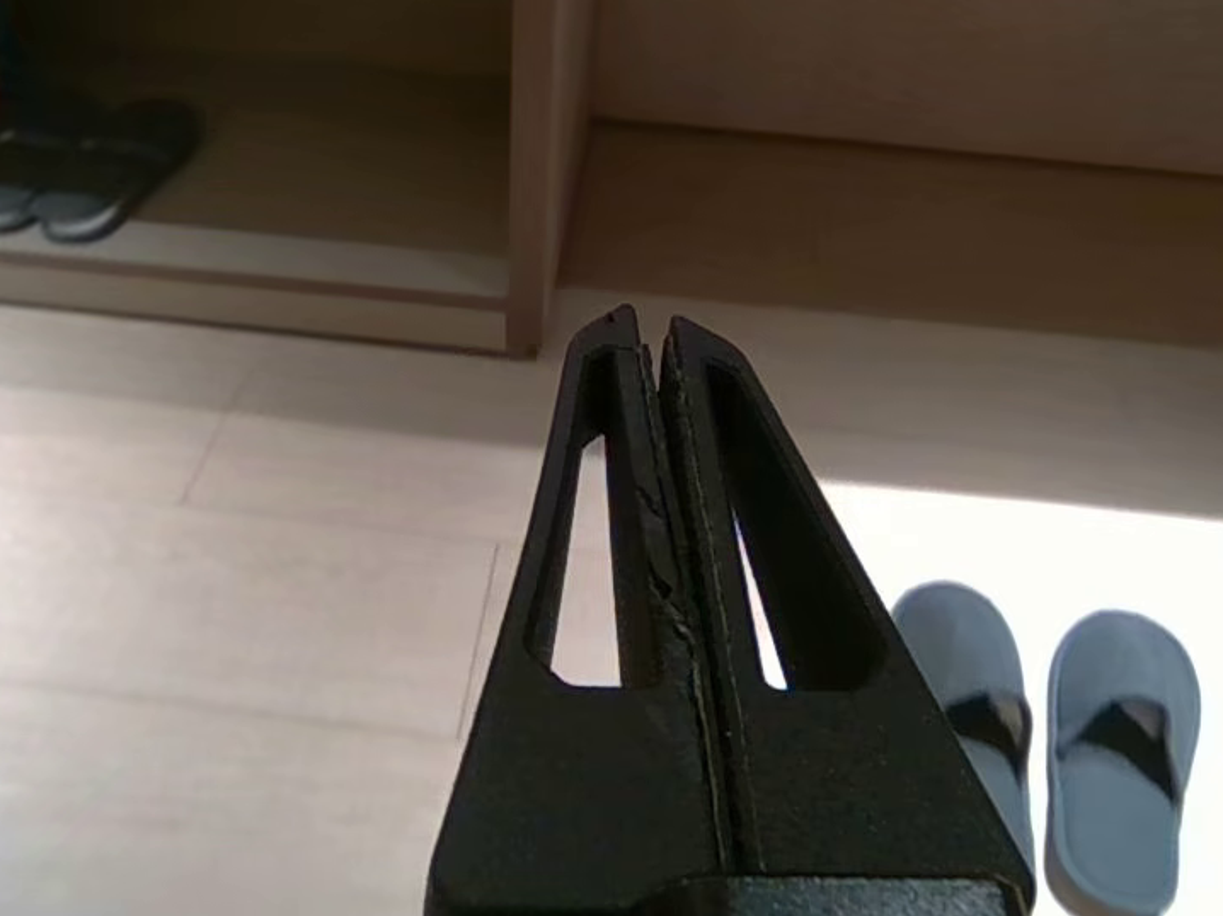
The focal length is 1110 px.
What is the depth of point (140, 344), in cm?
114.6
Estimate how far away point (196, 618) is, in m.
0.897
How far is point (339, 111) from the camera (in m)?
1.383
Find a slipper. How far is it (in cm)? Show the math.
Location: (1119, 676)
Opposite edges: (1048, 770), (1187, 773)
Size in pixels = √((1187 - 1048)² + (773 - 770)²) = 139 px
Physical size ≈ 9.9 cm
Distance from the camera = focal length × physical size / size in pixels = 1110 × 9.9 / 139 = 79.1 cm
